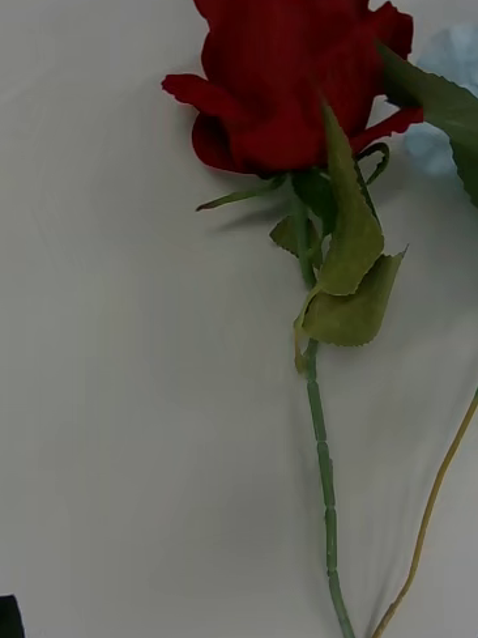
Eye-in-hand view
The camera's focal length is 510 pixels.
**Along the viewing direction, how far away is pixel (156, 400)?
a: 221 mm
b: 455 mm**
a

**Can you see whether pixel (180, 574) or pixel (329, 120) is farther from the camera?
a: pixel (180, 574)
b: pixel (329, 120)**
a

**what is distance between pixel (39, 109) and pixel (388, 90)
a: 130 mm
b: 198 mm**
a

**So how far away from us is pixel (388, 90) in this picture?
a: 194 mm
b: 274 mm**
a

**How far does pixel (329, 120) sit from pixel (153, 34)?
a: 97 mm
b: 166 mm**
a

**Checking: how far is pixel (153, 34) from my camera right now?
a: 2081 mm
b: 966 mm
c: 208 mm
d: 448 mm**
c

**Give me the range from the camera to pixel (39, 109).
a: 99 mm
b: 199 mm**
b

